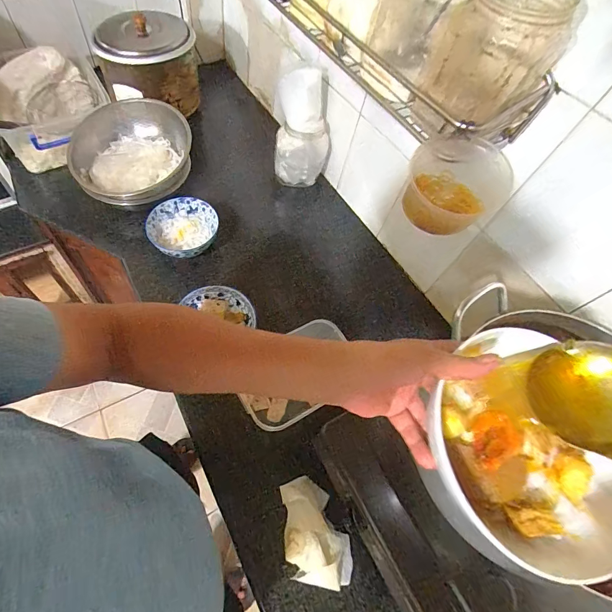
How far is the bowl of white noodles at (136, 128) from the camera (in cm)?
96.2
